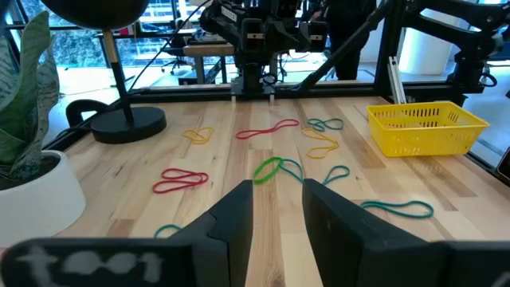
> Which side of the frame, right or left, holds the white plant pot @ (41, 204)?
left
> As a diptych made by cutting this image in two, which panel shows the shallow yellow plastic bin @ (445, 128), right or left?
right
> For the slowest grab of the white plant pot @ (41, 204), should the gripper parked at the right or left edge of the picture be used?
right
